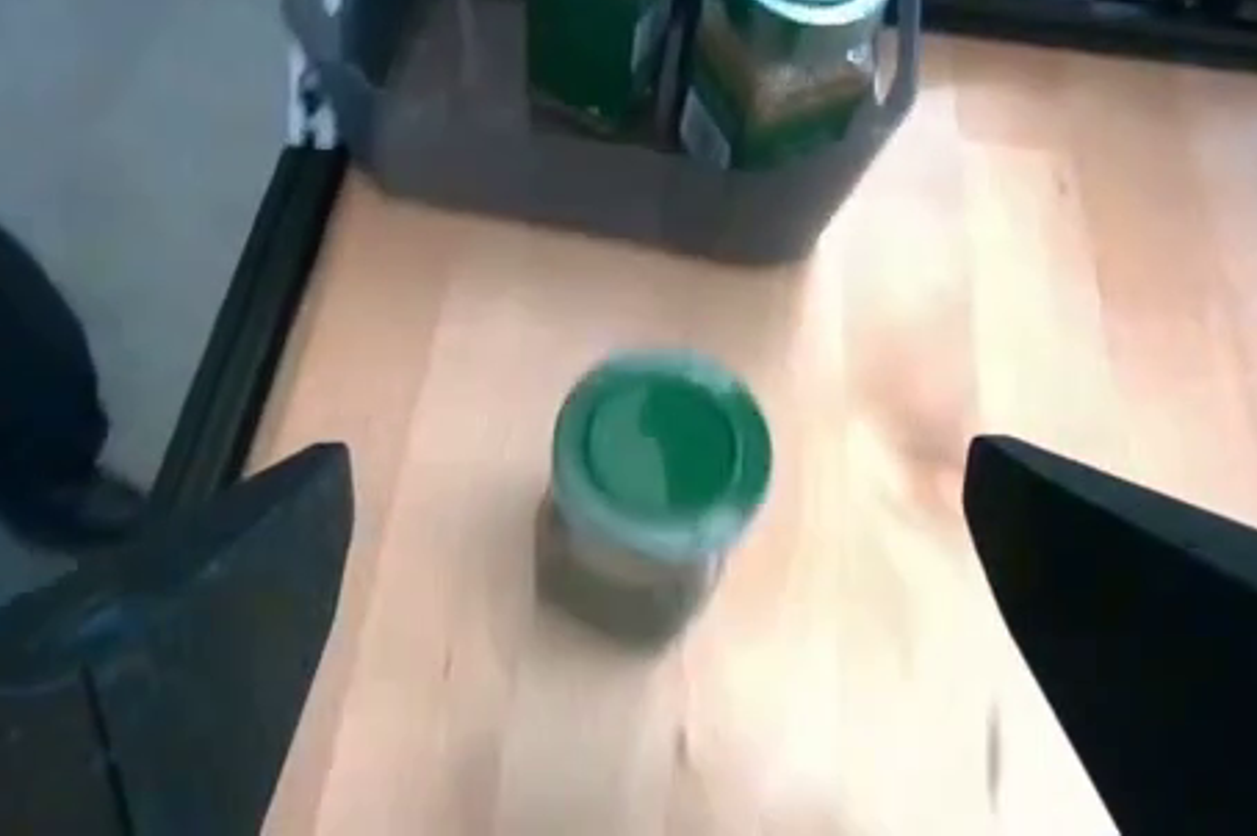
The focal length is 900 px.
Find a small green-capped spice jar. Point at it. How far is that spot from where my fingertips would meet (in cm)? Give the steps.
Where the fingertips would meet: pixel (647, 488), depth ≈ 10.9 cm
Small green-capped spice jar: pixel (782, 70), depth ≈ 25.0 cm
Forward = object depth - fingertip depth = 25.0 - 10.9 = 14.1 cm
Right of the fingertips ≈ 5.1 cm
Down from the fingertips ≈ -9.2 cm
Total distance = √(forward² + right² + down²) = √(14.1² + 5.1² + (-9.2)²) = 17.6 cm
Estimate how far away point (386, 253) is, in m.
0.326
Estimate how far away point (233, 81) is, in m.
0.377
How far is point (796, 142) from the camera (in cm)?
26.5
